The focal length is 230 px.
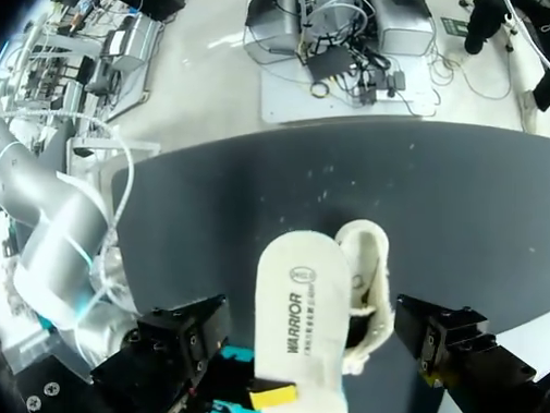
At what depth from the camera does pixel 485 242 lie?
24.3 cm

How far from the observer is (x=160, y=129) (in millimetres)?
1377

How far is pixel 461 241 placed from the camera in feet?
0.85

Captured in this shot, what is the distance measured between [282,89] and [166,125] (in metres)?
0.85

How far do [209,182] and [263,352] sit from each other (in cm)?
30.2

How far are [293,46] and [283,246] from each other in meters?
0.97

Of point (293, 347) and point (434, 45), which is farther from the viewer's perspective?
point (434, 45)

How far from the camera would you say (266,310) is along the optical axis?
0.15m

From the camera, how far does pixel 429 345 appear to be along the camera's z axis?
5.8 cm

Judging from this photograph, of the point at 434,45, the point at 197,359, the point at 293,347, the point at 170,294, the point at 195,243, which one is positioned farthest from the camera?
the point at 434,45

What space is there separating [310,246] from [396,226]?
21.3cm

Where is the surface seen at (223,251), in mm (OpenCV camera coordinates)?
(-92, 77, 397)

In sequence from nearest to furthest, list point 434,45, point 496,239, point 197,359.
point 197,359 < point 496,239 < point 434,45

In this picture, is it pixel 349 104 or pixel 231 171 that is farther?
pixel 349 104

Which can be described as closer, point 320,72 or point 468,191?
point 468,191

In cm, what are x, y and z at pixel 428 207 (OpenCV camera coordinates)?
(21.6, -0.1, 27.5)

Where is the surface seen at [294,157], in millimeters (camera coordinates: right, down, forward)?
(28, -73, 335)

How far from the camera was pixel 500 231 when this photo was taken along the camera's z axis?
9.08 inches

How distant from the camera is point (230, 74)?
1.16 metres

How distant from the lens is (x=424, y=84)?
757 millimetres

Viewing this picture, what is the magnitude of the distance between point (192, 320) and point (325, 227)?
0.28 metres

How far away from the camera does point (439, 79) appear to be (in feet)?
2.58

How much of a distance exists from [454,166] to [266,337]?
0.33 meters
